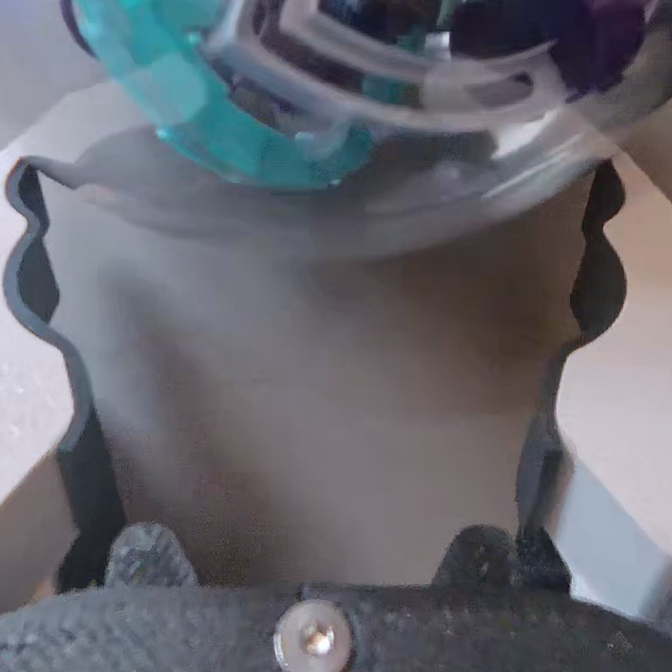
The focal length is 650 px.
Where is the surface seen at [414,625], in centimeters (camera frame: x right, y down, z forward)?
(0.6, 2.1, 5.8)

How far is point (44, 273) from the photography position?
0.10 m

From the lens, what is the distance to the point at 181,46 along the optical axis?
0.216 ft

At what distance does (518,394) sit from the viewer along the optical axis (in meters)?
0.18

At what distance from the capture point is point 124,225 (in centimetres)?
16.2

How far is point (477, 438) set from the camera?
0.18 m

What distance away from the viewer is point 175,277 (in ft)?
0.53

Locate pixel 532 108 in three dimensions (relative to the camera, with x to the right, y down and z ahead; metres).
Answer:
(0.024, -0.028, 0.075)

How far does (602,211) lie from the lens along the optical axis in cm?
11.7

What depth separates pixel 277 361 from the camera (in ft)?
0.54

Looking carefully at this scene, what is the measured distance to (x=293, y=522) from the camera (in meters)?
0.16
